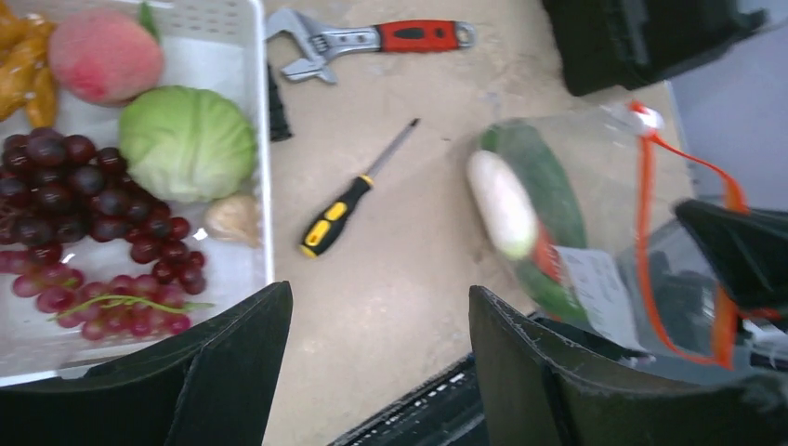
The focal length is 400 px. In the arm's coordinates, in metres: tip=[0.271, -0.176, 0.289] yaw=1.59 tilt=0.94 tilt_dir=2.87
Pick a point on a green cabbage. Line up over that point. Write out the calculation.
Green cabbage: at (187, 148)
Where the gripper would land: (286, 259)
Offset right in the picture: about -0.085 m
Offset up in the picture: about 0.086 m
Picture right, in the arm's axes = (cos(yaw), sin(yaw)) = (cos(1.59), sin(1.59)) = (-0.019, 1.000)
Picture up, in the arm's axes = (-sin(yaw), cos(yaw)) = (-1.000, -0.019)
Move = offset right * picture right + offset up * picture up = -0.085 * (-0.019, 1.000) + 0.086 * (-1.000, -0.019) = (-0.084, -0.087) m
Target = tip + move = (0.271, -0.176) + (-0.084, -0.087) = (0.187, -0.263) m
Length of the move = sqrt((-0.084)^2 + (-0.087)^2) = 0.121 m
Already lined up (within 0.02 m)? 0.121 >= 0.02, so no
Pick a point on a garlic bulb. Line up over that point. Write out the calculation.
Garlic bulb: at (233, 211)
Where the gripper would land: (286, 259)
Offset right in the picture: about -0.052 m
Offset up in the picture: about 0.044 m
Picture right, in the arm's axes = (cos(yaw), sin(yaw)) = (cos(1.59), sin(1.59)) = (-0.019, 1.000)
Picture up, in the arm's axes = (-sin(yaw), cos(yaw)) = (-1.000, -0.019)
Move = offset right * picture right + offset up * picture up = -0.052 * (-0.019, 1.000) + 0.044 * (-1.000, -0.019) = (-0.043, -0.053) m
Target = tip + move = (0.271, -0.176) + (-0.043, -0.053) = (0.228, -0.229) m
Length of the move = sqrt((-0.043)^2 + (-0.053)^2) = 0.068 m
Already lined up (within 0.02 m)? 0.068 >= 0.02, so no
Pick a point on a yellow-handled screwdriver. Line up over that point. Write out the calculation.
Yellow-handled screwdriver: at (326, 227)
Where the gripper would land: (286, 259)
Offset right in the picture: about 0.034 m
Offset up in the picture: about 0.033 m
Picture right, in the arm's axes = (cos(yaw), sin(yaw)) = (cos(1.59), sin(1.59)) = (-0.019, 1.000)
Picture up, in the arm's axes = (-sin(yaw), cos(yaw)) = (-1.000, -0.019)
Move = offset right * picture right + offset up * picture up = 0.034 * (-0.019, 1.000) + 0.033 * (-1.000, -0.019) = (-0.034, 0.033) m
Target = tip + move = (0.271, -0.176) + (-0.034, 0.033) = (0.237, -0.143) m
Length of the move = sqrt((-0.034)^2 + 0.033^2) = 0.047 m
Already lined up (within 0.02 m)? 0.047 >= 0.02, so no
